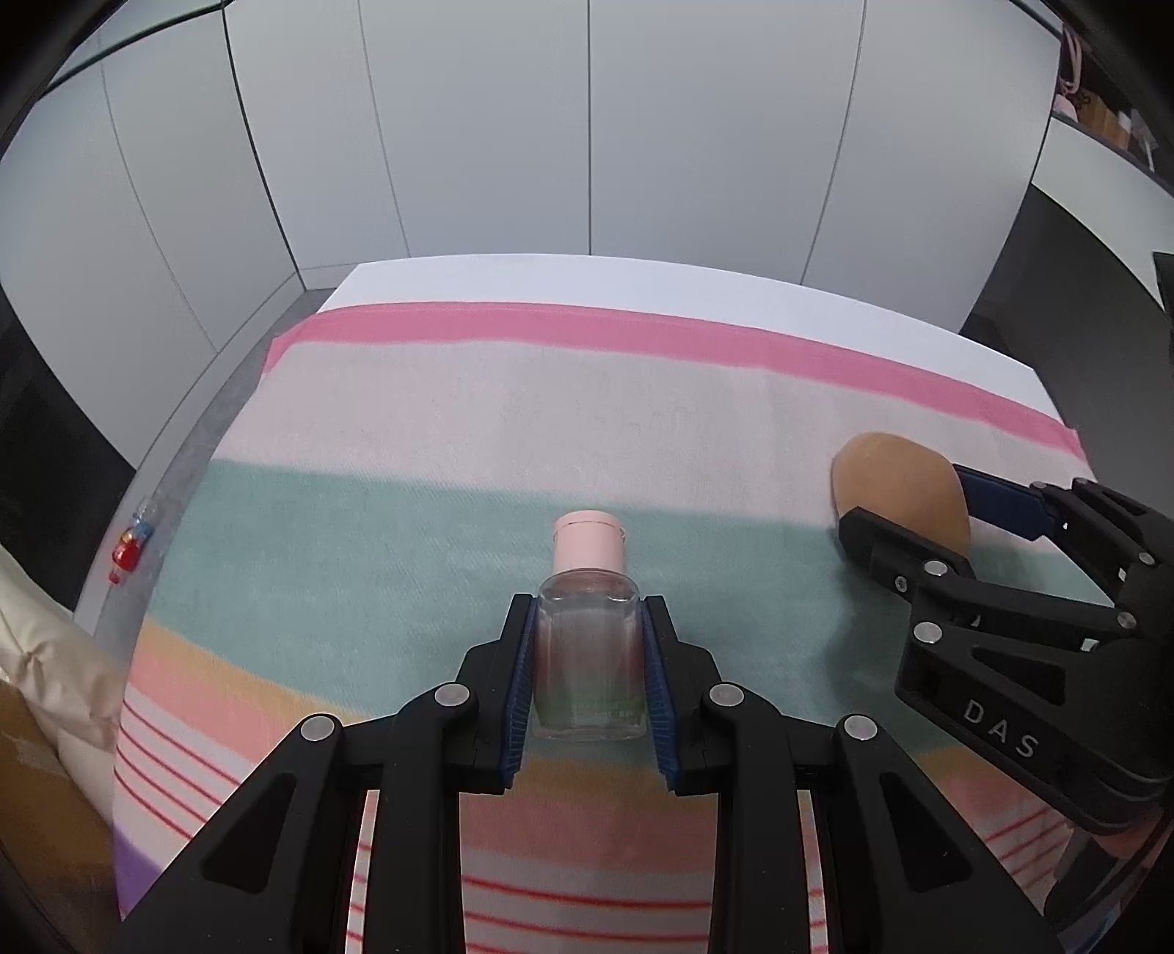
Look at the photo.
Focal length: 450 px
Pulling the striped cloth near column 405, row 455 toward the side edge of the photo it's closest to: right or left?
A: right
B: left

B

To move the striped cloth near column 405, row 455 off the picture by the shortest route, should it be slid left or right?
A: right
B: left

B

